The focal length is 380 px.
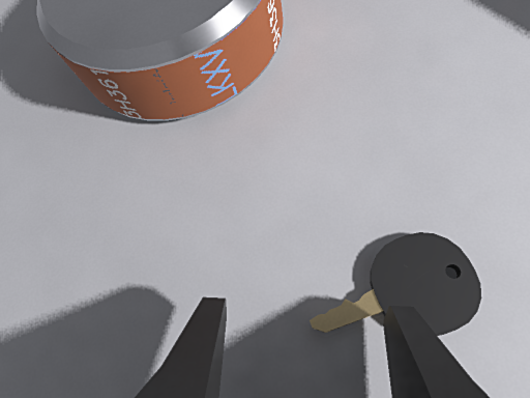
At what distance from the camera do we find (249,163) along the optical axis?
0.13 m

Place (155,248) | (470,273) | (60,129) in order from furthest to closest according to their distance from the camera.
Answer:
(60,129)
(155,248)
(470,273)

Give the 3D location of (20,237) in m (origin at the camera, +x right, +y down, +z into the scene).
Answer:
(-0.085, 0.014, 0.134)

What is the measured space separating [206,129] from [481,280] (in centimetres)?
10.1

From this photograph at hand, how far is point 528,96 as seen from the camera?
12.7 cm

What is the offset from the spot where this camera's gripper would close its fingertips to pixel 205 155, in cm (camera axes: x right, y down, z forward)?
(-3.2, -4.4, 4.0)

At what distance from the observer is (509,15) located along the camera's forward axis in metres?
0.14

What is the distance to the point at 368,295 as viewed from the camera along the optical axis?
0.11 metres

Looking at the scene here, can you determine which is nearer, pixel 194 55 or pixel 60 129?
pixel 194 55

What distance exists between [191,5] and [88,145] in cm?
6.6

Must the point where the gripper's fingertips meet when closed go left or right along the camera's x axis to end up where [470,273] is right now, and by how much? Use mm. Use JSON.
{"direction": "right", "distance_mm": 46}

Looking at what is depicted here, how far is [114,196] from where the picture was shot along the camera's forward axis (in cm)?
13.5

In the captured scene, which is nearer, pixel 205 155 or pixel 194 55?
pixel 194 55

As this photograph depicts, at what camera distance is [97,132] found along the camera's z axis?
0.485 feet

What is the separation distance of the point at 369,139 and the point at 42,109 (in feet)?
0.43

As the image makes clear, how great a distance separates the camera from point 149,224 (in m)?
0.13

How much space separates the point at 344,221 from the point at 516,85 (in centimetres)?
7.6

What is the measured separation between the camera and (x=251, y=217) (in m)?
0.12

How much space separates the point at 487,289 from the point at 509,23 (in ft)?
0.32

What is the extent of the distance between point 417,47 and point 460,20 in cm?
2.0

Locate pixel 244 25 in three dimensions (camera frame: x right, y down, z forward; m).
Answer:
(-0.007, -0.054, 0.119)

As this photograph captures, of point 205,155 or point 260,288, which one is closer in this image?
point 260,288

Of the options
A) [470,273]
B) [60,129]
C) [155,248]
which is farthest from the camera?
[60,129]

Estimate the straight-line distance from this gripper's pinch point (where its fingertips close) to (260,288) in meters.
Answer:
0.02

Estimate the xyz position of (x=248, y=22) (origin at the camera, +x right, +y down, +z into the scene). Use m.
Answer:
(-0.005, -0.055, 0.120)

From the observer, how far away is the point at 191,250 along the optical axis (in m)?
0.12
